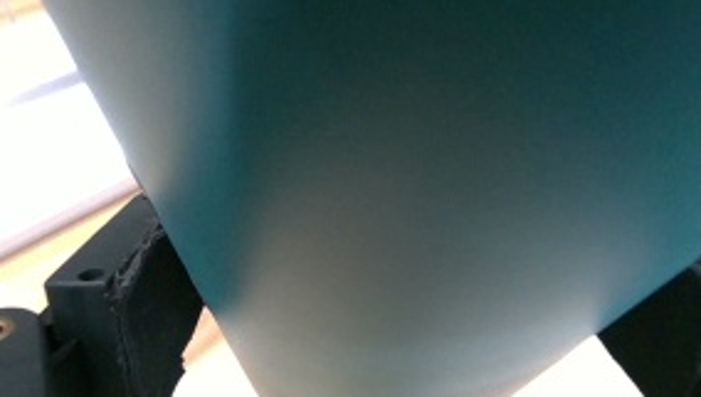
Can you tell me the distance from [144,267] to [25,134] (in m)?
0.229

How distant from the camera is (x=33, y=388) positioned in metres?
0.059

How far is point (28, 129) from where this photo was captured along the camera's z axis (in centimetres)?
26.7

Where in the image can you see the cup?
(425, 178)

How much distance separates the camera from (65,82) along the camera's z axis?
0.292 meters

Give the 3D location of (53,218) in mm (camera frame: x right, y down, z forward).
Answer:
(-130, 9, 234)

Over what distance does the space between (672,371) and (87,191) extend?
9.38 inches

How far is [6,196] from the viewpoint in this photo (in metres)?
0.240

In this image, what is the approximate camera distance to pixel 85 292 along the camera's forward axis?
0.071 metres

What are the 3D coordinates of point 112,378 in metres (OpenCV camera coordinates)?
(-0.034, 0.026, 0.076)

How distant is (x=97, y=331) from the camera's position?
0.073 meters

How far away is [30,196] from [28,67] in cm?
9.9

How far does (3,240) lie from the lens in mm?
222

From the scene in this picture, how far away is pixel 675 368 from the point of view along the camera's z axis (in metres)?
0.080

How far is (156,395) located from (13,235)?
0.180 metres
